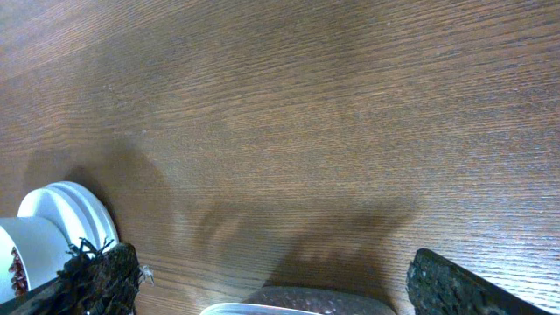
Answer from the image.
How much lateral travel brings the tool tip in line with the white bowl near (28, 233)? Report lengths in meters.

Just about 0.243 m to the left.

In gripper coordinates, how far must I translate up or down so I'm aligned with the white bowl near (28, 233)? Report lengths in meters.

It's 0.110 m down in the gripper's frame.

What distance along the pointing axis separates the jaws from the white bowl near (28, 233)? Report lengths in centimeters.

14.4 cm.

